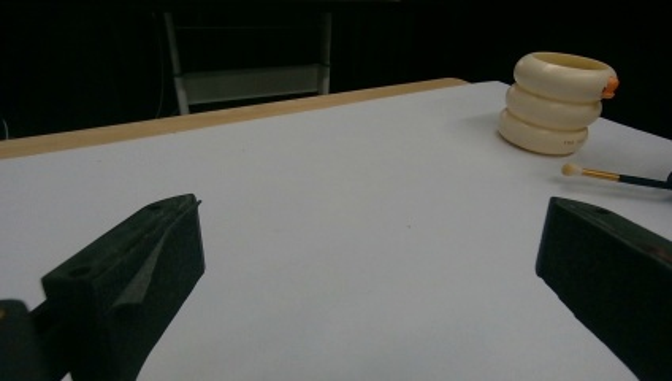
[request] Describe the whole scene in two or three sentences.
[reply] A white surface with a light wooden edge fills most of the view, with two dark gripper fingers at the near left and right. Toward the right side sit a cream, ring-shaped stacked container with a small orange detail and a thin brush with a dark handle. The background is mostly dark, with a pale metal frame behind the table.
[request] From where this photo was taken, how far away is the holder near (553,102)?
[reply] 37.7cm.
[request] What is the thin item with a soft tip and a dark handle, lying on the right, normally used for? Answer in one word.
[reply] Brushing
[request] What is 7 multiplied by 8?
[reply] It is 56
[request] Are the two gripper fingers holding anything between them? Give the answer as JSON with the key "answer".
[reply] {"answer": "no"}
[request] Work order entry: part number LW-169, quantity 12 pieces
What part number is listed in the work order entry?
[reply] LW-169
